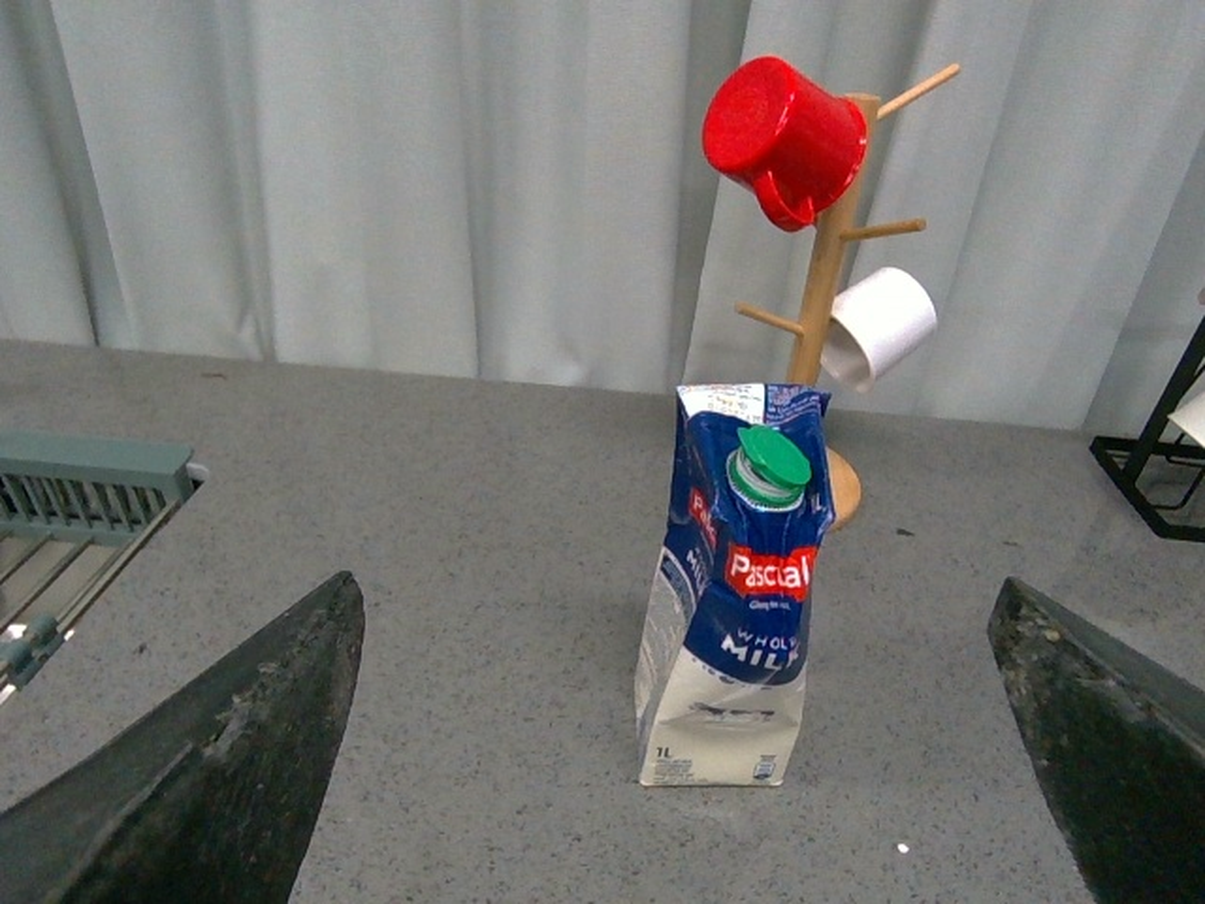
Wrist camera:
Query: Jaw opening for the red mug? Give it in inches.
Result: 3.6
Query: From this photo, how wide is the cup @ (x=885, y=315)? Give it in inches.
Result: 3.4
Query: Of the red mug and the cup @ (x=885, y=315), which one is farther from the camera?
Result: cup
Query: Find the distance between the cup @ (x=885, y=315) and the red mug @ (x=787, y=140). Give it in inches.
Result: 6.7
